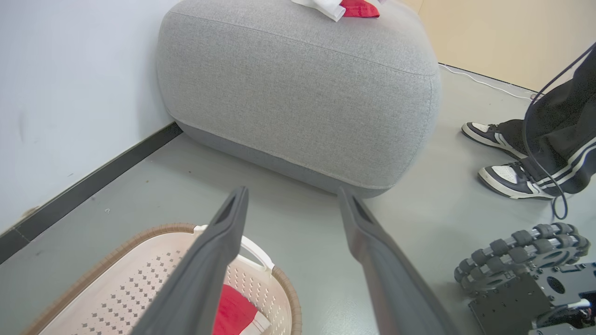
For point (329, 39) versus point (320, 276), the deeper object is point (320, 276).
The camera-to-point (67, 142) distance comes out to 0.399m.
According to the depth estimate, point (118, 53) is 0.424m from the camera.
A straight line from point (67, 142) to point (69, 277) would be 0.236m long.
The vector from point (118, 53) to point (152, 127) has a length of 0.194m.
